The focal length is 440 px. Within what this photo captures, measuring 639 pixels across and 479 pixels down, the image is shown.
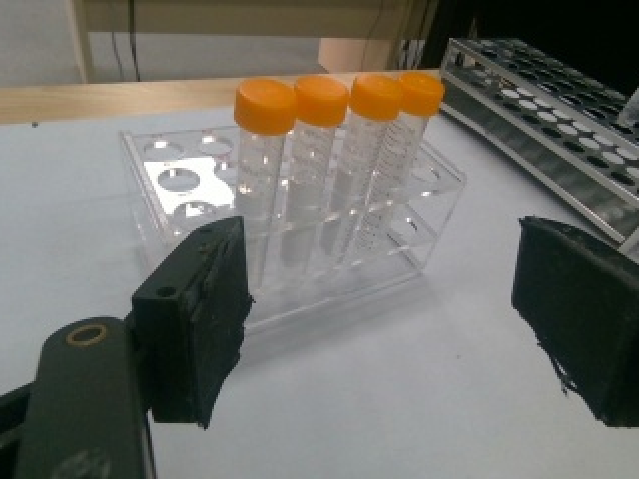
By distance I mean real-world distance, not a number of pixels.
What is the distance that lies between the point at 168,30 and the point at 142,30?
0.079 metres

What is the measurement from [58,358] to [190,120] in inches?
12.83

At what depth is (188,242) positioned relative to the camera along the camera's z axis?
8.8 centimetres

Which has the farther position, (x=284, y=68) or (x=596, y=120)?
(x=284, y=68)

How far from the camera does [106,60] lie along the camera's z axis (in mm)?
1423

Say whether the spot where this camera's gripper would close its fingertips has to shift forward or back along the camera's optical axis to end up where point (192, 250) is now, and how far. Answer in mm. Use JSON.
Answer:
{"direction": "back", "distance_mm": 28}

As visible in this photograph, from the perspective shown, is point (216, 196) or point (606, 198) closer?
point (216, 196)

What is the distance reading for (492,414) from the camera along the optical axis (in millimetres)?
207

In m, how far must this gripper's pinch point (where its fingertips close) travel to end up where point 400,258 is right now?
0.166

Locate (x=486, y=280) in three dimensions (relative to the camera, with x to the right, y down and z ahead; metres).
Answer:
(0.109, 0.027, 0.278)

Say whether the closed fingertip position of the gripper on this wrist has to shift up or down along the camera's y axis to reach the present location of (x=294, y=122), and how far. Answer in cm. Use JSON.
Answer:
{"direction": "up", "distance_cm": 4.3}

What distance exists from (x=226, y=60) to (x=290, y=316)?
2.197 m

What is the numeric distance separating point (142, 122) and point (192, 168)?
0.598 feet

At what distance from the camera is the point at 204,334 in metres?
0.074

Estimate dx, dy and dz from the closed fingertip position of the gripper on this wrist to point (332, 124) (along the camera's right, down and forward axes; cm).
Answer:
(-1.0, -4.4, 4.9)

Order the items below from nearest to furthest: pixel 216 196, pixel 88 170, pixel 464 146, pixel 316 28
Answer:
1. pixel 216 196
2. pixel 88 170
3. pixel 464 146
4. pixel 316 28

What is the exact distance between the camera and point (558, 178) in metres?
0.358

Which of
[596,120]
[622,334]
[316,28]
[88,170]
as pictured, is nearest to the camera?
[622,334]

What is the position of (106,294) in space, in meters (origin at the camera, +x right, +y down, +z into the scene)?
(-0.107, 0.028, 0.223)

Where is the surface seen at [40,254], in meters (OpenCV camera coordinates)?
(-0.148, 0.008, 0.235)

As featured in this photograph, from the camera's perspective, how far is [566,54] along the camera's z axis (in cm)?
108.8

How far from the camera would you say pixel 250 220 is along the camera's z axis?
17.8 centimetres

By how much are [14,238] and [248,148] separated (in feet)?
0.545

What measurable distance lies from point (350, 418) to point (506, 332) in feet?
0.366

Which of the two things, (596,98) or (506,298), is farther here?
(596,98)

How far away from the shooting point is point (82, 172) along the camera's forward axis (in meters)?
0.289

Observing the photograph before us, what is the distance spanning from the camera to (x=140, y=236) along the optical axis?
0.255m
